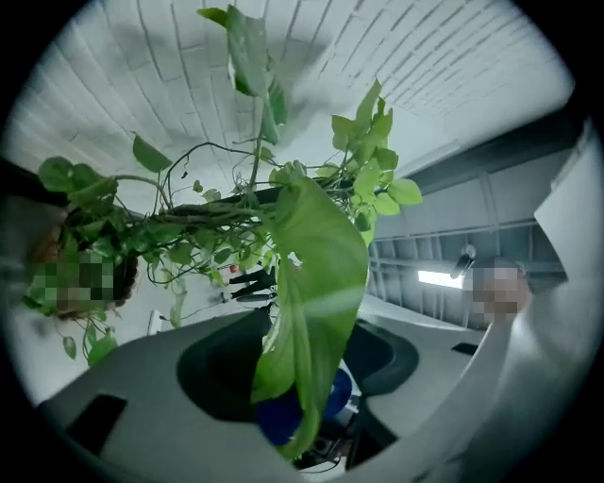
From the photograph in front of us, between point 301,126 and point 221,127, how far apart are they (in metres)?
0.345

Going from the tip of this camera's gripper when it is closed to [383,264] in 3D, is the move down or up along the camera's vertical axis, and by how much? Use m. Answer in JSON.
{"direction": "down", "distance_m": 0.562}

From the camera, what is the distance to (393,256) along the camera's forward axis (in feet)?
9.531

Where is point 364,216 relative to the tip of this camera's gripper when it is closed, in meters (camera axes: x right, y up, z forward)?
(0.238, 0.145, 0.412)

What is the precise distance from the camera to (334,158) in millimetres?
866

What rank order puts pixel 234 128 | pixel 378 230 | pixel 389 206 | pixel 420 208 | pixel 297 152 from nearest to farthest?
pixel 234 128 < pixel 389 206 < pixel 297 152 < pixel 420 208 < pixel 378 230

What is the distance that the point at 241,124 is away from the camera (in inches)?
17.76

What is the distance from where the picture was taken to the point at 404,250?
101.53 inches

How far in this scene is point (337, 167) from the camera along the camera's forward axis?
1.775 feet

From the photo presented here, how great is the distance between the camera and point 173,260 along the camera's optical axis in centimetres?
34.5

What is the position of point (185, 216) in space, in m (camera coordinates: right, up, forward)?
(-0.338, 0.069, 0.346)

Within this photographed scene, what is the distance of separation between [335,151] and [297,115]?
403mm

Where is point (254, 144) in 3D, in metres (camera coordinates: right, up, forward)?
(-0.224, 0.457, 0.588)

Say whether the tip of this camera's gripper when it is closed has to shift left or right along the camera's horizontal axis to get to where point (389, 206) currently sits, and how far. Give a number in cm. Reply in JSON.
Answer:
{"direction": "right", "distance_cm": 40.5}

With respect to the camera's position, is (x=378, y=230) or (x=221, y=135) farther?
(x=378, y=230)

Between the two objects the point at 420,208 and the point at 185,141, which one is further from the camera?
the point at 420,208

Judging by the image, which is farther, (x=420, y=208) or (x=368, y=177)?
(x=420, y=208)

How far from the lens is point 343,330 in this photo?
7.5 cm

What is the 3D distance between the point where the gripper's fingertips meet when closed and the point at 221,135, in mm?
703

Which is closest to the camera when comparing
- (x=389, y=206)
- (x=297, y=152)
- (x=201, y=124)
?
(x=201, y=124)

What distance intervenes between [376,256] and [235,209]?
3758mm

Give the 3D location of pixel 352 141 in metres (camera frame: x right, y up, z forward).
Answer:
(0.161, 0.312, 0.380)

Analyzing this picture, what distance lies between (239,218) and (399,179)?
2.217 feet

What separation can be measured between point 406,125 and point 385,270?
10.847 ft

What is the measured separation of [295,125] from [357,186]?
404mm

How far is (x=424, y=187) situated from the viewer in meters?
1.791

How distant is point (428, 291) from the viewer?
213.3 cm
